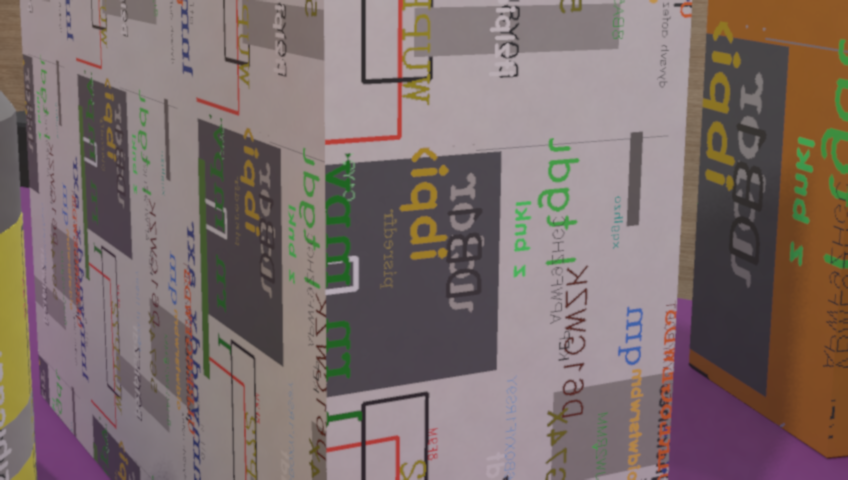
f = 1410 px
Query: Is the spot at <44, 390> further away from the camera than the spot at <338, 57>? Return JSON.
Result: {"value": true}
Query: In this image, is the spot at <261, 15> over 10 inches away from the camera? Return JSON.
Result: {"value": false}
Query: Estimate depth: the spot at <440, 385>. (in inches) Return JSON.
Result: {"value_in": 7.7}
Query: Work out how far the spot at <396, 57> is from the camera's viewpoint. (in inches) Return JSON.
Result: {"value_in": 7.1}
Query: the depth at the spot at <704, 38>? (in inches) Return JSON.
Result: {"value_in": 97.3}
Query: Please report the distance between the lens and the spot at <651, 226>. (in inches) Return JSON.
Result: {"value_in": 8.1}
